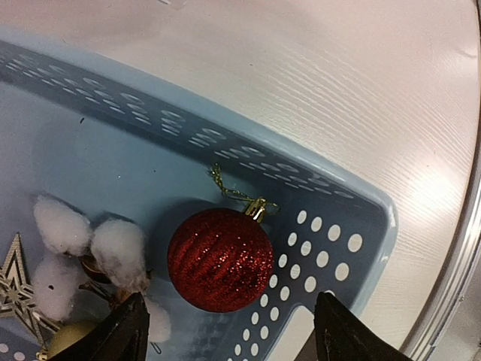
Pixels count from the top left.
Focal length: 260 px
Looking down the gripper's axis, the fingertips are behind the red bauble @ [221, 259] by 27 mm.
Looking down the gripper's axis, the fingertips are behind the white pompom @ [65, 231] by 30 mm.
In the wrist camera image, pointing straight at the white pompom @ [65, 231] requires the gripper to move up.
I need to move sideways to line up with the red bauble @ [221, 259], and the move is 5 mm to the left.
Relative to the end effector, the white pompom @ [65, 231] falls on the left.
Relative to the end effector, the gold bauble @ [71, 334] falls on the left.
